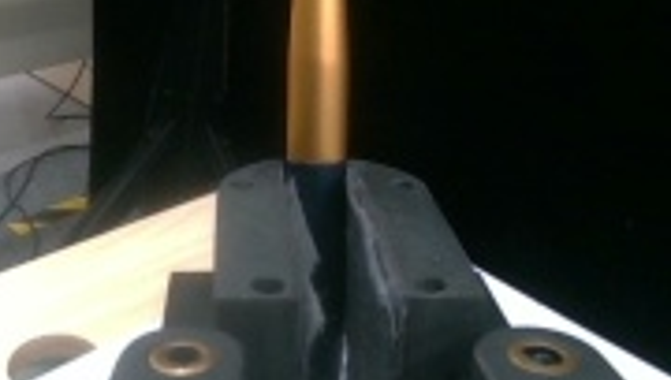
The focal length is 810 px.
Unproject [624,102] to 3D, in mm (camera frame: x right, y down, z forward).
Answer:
(357, -110, 1061)

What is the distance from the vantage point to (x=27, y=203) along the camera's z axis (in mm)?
1746

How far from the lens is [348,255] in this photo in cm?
9.9

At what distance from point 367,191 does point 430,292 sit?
2.3 cm

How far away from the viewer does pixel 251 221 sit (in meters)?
0.093

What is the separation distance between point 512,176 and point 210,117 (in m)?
0.551

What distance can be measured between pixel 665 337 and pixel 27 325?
92.4 cm

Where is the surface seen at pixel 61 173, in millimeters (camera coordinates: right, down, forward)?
(-660, -40, 1882)

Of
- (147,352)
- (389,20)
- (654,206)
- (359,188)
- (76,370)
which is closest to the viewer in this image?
(147,352)

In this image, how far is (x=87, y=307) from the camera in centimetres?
45.1

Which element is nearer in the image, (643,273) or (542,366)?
(542,366)

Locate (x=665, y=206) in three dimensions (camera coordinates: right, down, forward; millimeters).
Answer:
(408, 21, 1068)

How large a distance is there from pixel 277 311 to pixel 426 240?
0.020 metres

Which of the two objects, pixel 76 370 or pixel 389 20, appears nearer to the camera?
pixel 76 370

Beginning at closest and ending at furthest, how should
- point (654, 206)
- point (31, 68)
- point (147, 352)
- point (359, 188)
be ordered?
point (147, 352) < point (359, 188) < point (654, 206) < point (31, 68)

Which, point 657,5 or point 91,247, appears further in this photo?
point 657,5

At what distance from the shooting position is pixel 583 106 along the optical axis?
3.590ft

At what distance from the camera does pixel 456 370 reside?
0.079 meters

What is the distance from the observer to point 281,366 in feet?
0.256

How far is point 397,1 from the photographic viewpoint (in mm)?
1219

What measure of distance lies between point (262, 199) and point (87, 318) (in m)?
0.374

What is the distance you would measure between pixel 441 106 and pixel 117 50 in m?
0.569

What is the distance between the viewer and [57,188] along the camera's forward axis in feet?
5.998
